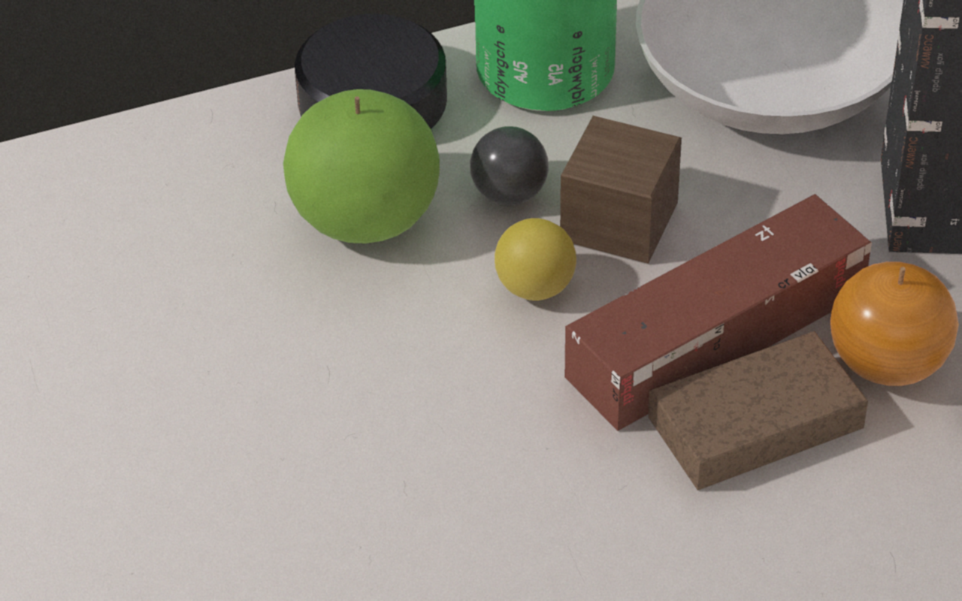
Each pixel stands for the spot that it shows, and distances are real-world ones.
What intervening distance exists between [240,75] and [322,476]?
734 millimetres

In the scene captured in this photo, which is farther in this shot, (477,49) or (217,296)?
(477,49)

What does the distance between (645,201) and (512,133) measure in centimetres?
9.0

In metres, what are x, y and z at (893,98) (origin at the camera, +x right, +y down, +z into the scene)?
(0.219, -0.107, 1.288)

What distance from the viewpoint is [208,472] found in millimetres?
1194

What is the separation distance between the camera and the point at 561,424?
3.978 feet

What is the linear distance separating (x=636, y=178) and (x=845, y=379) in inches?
6.13

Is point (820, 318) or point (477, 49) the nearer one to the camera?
point (820, 318)

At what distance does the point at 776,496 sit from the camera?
1178 mm

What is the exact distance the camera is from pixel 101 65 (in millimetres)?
1813

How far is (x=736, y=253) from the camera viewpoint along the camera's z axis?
123.7cm

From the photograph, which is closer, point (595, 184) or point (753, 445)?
point (753, 445)

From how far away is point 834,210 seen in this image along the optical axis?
1.258 meters

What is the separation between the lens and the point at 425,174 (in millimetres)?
1266

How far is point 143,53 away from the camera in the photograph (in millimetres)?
1819

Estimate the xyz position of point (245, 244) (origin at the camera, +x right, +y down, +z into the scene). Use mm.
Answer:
(-127, -30, 1304)

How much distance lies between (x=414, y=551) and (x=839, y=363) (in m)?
0.245

